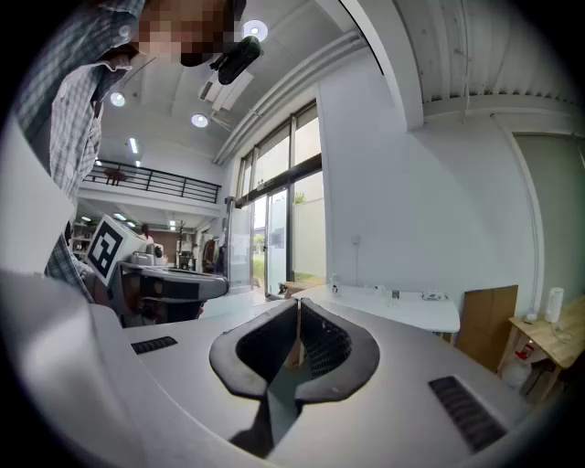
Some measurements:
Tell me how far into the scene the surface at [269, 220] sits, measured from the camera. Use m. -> 3.108 m.
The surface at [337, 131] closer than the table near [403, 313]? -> Nope.
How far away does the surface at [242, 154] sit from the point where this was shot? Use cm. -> 455.3 cm.
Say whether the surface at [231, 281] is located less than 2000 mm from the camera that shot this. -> Nope.
